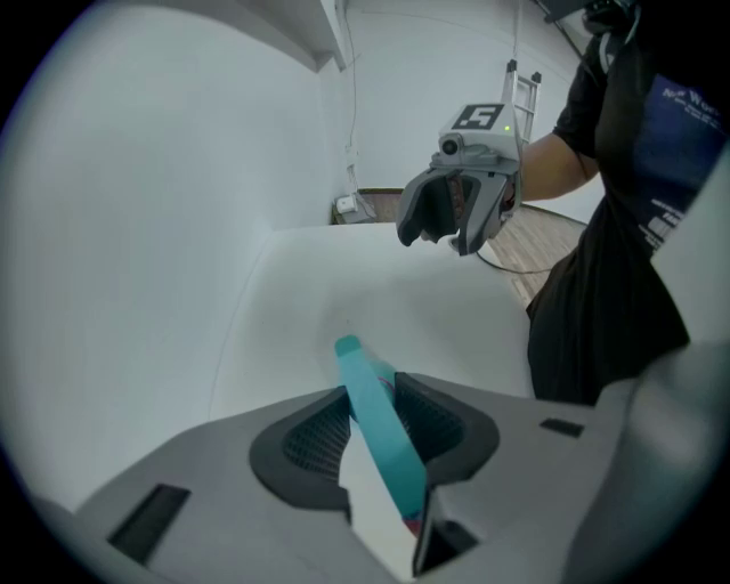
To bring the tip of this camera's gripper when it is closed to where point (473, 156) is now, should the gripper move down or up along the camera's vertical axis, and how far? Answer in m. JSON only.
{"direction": "up", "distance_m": 0.194}

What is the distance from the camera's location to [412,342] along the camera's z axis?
0.272m

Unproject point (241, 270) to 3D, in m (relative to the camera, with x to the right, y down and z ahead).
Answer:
(-0.262, -0.042, 0.310)

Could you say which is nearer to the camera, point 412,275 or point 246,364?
point 246,364

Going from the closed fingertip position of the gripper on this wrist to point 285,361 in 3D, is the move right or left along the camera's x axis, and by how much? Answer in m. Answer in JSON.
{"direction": "left", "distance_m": 0.141}

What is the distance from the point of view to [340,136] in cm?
123.4

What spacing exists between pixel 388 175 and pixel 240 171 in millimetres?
2004

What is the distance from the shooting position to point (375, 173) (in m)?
1.808

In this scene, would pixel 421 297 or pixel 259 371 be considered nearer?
pixel 259 371

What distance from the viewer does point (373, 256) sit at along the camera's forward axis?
383 millimetres

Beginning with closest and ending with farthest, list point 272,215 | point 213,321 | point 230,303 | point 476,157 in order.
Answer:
point 476,157 → point 213,321 → point 230,303 → point 272,215

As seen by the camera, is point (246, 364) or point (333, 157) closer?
point (246, 364)

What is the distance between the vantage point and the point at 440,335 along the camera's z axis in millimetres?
277

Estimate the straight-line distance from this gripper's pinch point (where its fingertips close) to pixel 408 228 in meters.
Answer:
0.127

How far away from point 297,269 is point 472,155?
1.187 feet

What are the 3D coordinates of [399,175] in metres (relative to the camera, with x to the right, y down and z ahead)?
(0.389, -1.409, 1.837)

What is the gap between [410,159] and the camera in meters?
1.669

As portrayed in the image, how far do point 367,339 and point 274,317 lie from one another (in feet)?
0.583

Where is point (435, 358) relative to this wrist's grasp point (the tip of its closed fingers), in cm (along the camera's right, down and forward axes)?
(10.0, 5.5, 14.6)

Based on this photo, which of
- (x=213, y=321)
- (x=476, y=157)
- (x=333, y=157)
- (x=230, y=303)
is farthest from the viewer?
(x=333, y=157)

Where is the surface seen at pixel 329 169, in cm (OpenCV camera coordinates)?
(-28.8, -91.2, 111.4)

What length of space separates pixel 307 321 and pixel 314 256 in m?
0.164

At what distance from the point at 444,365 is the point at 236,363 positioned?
0.348 m

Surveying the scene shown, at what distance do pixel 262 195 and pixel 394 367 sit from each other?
1.601ft

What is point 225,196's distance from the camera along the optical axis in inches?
9.45

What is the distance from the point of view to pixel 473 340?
0.887ft

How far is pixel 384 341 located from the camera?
0.274 m
